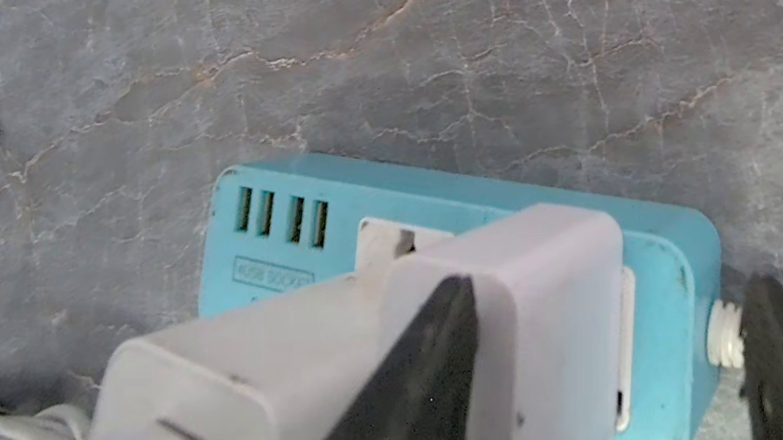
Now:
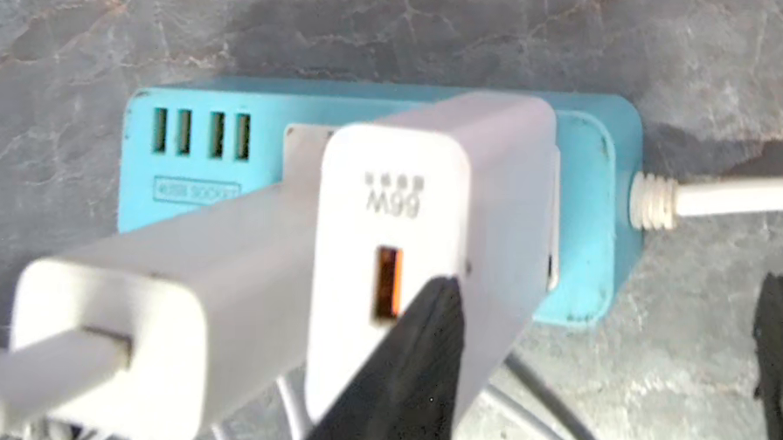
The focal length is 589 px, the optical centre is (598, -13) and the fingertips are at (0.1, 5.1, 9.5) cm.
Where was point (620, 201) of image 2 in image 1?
[697, 337]
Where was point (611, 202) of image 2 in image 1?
[688, 340]
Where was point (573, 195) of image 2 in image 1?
[647, 326]
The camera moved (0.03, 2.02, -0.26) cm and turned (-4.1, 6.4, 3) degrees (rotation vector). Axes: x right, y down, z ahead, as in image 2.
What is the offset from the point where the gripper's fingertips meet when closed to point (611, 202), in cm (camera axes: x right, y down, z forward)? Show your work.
In image 1: (688, 340)
Lens distortion: small, but non-square pixels can throw off triangulation
Depth by eye: about 14.2 cm
Right of the camera: about 0.3 cm
Down from the camera: about 4.9 cm
Offset = (right, down, depth) - fingertips = (0.3, 4.9, 14.2) - (0.1, 5.1, 9.5) = (0.2, -0.2, 4.7) cm
Between the fingers? no
